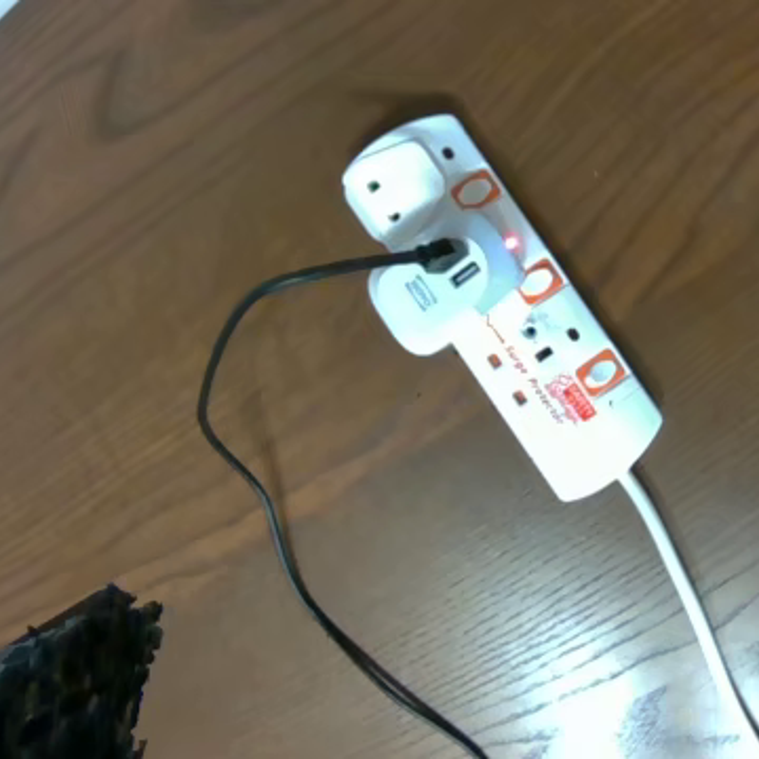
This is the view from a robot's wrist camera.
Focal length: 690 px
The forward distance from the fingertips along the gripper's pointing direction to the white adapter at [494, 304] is 23 cm.
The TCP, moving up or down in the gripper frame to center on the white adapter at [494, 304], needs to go 3 cm down.
